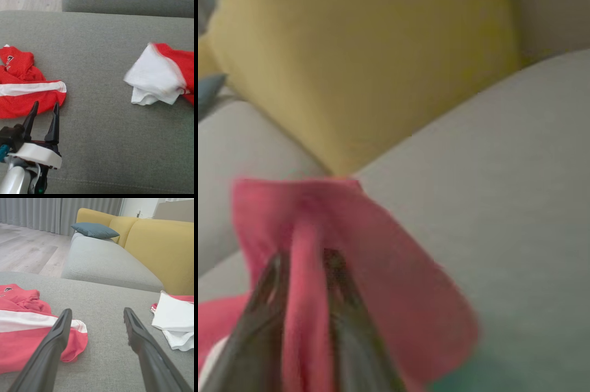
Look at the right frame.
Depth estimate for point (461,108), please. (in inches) 16.9 in
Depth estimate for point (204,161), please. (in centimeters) 75.3 cm
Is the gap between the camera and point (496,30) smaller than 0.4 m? No
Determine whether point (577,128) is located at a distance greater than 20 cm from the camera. Yes
